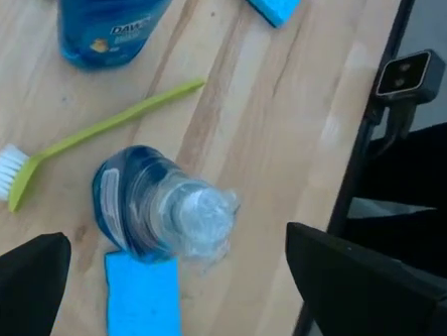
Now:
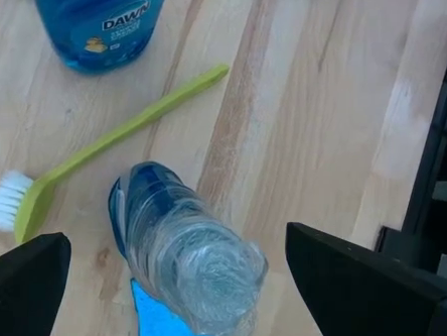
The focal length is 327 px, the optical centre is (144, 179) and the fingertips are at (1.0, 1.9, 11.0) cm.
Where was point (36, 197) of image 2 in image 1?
[32, 171]
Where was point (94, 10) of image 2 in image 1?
[108, 16]
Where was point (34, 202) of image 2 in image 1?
[30, 175]
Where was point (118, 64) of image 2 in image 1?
[114, 65]
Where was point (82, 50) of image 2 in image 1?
[87, 48]
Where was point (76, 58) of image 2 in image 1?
[79, 54]
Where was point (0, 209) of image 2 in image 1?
out of view
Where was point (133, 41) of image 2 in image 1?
[129, 48]
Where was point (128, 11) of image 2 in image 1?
[134, 21]
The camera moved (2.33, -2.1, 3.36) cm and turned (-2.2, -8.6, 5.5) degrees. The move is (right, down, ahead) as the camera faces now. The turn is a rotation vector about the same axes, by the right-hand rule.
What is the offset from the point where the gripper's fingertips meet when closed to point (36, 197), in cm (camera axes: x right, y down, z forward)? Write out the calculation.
In image 1: (32, 171)
Lens distortion: small
With the camera's turn undone = (32, 171) rotated by (2.2, 8.6, -5.5) degrees = (84, 167)
Disparity in x = 84 - 36 = 48 px
Pixels from centre = 84 - 144 = -60 px
Depth = (focal length * move right - pixels from centre * move ahead) / disparity = (327 * 2.33 - (-60) * 3.36) / 48 = (761.91 - (-201.6)) / 48 = 963.51 / 48 = 20.1 cm
Right of the camera = (x - centre x) * depth / focal length = (36 - 144) * 20.1 / 327 = -6.6 cm
Down from the camera = (y - centre y) * depth / focal length = (197 - 179) * 20.1 / 327 = 1.1 cm
From the fingertips = (right, down, depth) - fingertips = (-6.6, 1.1, 20.1) - (1.0, 1.9, 11.0) = (-7.6, -0.8, 9.1) cm
Between the fingers? no
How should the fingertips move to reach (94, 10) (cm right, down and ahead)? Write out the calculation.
In image 1: (108, 16)
Lens distortion: small
With the camera's turn undone = (108, 16) rotated by (2.2, 8.6, -5.5) degrees = (141, 3)
Disparity in x = 141 - 94 = 47 px
Pixels from centre = 141 - 144 = -3 px
Depth = (focal length * move right - pixels from centre * move ahead) / disparity = (327 * 2.33 - (-3) * 3.36) / 47 = (761.91 - (-10.08)) / 47 = 771.99 / 47 = 16.4 cm
Right of the camera = (x - centre x) * depth / focal length = (94 - 144) * 16.4 / 327 = -2.5 cm
Down from the camera = (y - centre y) * depth / focal length = (10 - 179) * 16.4 / 327 = -8.5 cm
From the fingertips = (right, down, depth) - fingertips = (-2.5, -8.5, 16.4) - (1.0, 1.9, 11.0) = (-3.5, -10.4, 5.4) cm
Between the fingers? no
